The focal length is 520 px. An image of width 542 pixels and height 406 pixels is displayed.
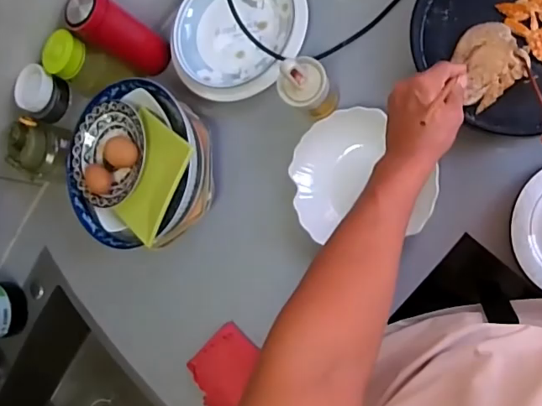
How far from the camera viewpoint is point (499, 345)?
1.363ft

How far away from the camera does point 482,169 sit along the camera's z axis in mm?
614

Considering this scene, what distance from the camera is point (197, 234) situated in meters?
0.750

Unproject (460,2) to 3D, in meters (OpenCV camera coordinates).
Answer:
(0.246, -0.272, 0.624)

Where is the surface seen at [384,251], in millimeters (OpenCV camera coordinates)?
(98, 43, 444)

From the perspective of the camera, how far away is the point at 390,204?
1.532 ft

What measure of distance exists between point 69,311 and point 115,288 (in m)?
0.183

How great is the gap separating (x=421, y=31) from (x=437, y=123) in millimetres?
203

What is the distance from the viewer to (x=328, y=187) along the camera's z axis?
650 millimetres

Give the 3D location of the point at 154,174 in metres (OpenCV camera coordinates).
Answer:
(-0.156, -0.032, 0.667)

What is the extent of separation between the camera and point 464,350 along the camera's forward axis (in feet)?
1.392

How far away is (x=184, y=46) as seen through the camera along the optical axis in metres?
0.757

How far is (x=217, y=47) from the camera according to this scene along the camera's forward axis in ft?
2.503

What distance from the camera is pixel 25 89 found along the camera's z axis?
642 mm
